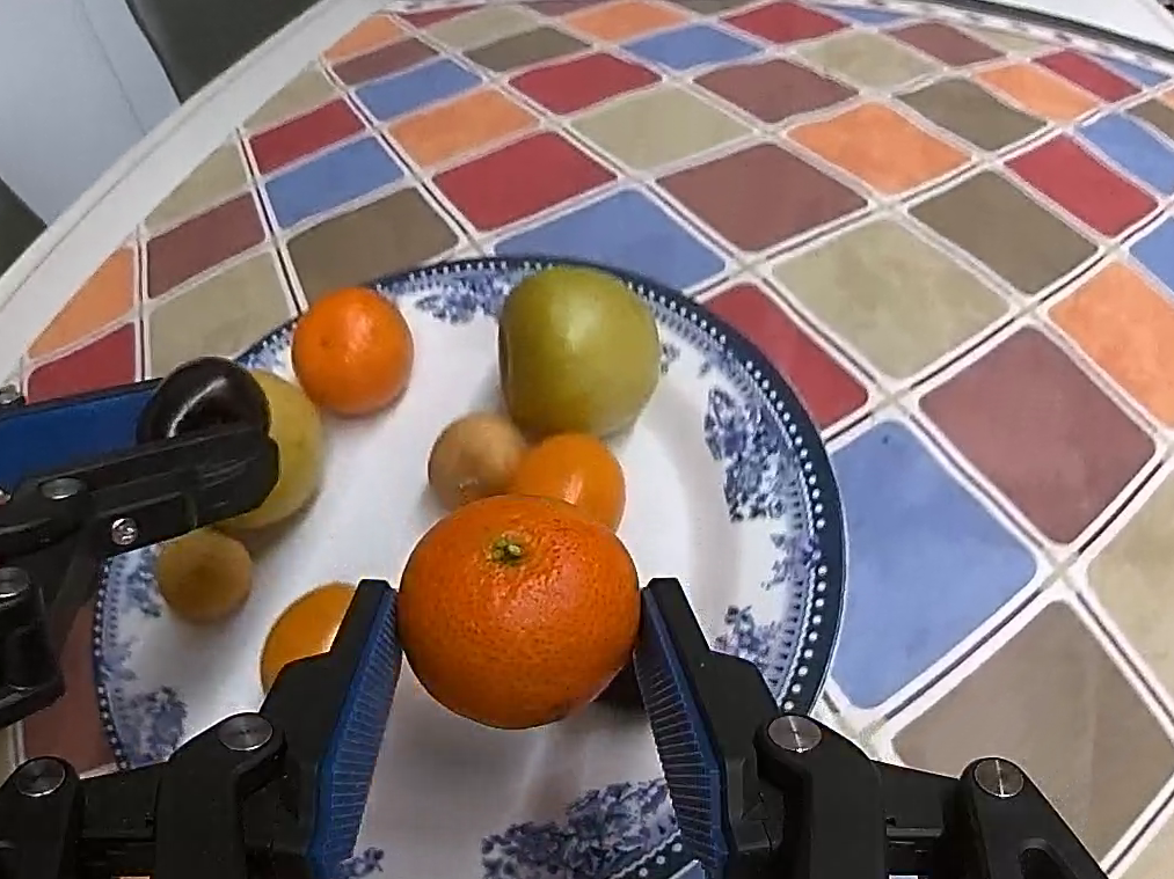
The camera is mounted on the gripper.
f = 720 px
The orange @ [516, 599] is approximately 3.9 centimetres in width.
Of the blue-and-white plate and the orange @ [516, 599], the one in front from the camera's view is the orange.
Measured from the camera, the brown round fruit @ [478, 452] is 18.7 centimetres away.
